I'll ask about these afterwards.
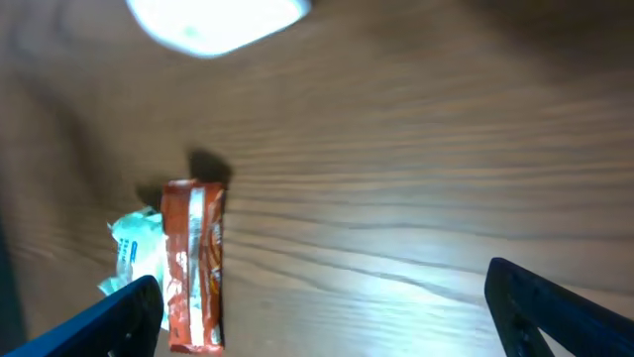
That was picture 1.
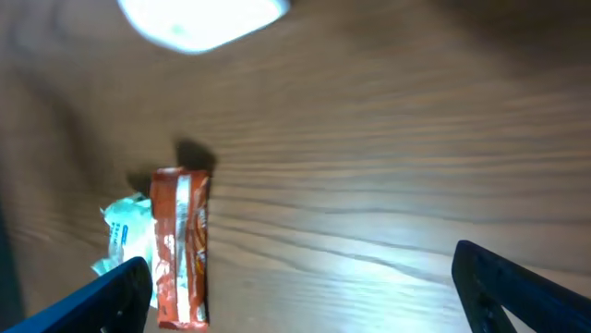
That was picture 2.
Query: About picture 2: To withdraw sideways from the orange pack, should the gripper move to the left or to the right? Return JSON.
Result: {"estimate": "right"}
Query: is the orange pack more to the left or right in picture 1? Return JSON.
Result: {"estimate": "left"}
